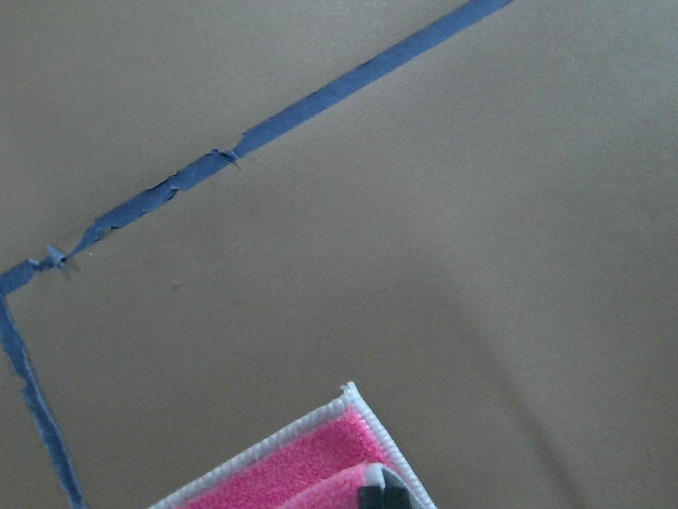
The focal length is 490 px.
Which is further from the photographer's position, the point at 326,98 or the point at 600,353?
the point at 326,98

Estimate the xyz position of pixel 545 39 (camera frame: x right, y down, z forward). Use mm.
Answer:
(91, -94, 216)

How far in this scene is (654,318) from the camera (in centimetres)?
19.8

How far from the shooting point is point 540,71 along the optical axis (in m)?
0.215

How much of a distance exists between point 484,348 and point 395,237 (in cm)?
6.0

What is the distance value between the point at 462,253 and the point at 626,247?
67 mm

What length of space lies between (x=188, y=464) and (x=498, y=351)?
5.52 inches

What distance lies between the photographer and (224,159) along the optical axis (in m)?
0.225

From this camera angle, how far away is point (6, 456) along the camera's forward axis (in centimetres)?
21.9

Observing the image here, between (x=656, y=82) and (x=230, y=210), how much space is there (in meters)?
0.193

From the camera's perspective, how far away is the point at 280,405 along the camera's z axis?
209 millimetres

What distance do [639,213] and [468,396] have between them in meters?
0.104

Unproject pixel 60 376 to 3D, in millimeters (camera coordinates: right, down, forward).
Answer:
(-126, 56, 221)

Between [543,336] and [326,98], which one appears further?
[326,98]

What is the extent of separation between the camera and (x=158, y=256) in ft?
0.732

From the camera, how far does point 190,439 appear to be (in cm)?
21.1

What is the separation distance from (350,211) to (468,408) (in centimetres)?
9.7

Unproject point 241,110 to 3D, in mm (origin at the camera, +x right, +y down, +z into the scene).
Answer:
(-46, -66, 227)

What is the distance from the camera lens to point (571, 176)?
0.683 ft

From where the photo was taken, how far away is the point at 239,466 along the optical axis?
20.6 centimetres
